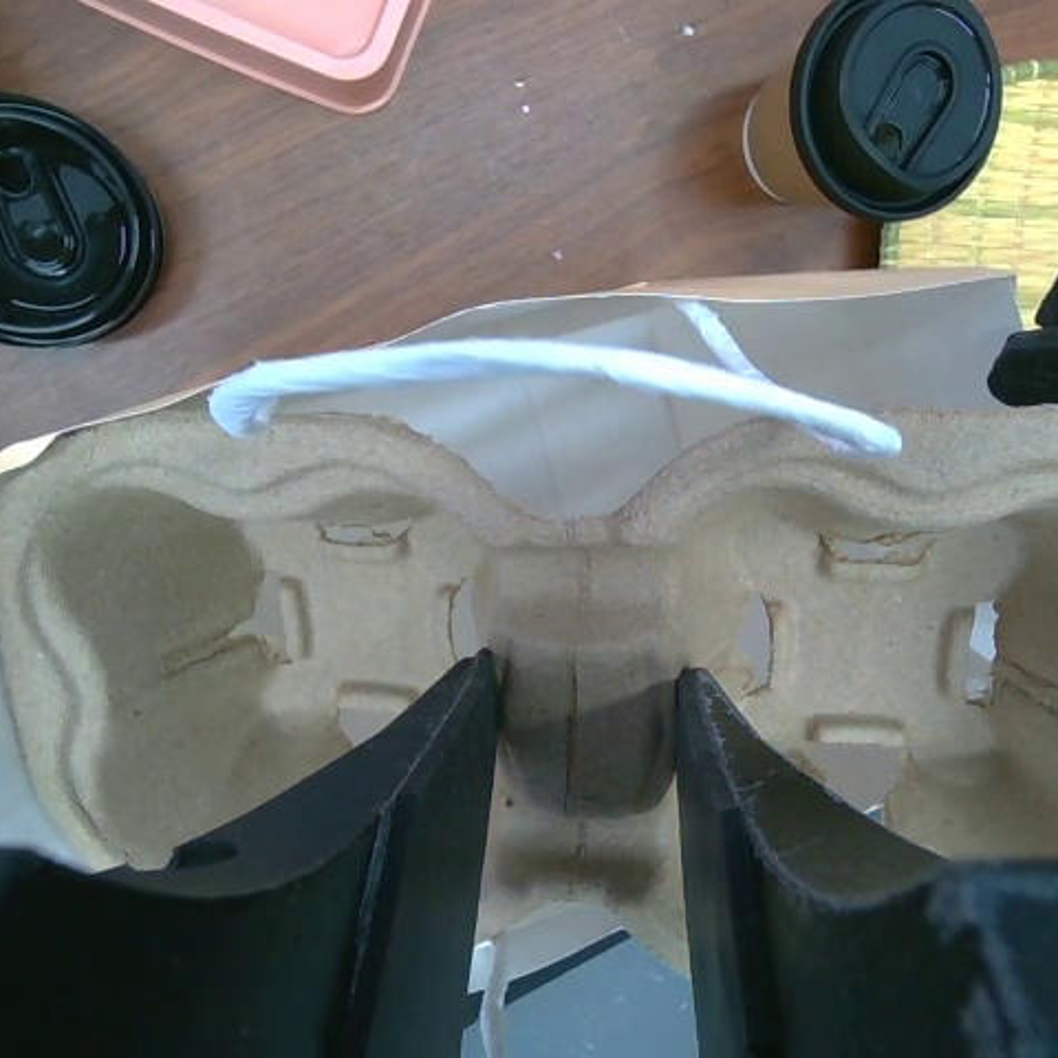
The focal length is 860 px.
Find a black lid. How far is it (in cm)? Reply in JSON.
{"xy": [38, 230], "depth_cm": 32.9}
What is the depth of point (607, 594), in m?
0.136
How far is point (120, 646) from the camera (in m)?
0.152
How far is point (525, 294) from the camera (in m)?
0.403
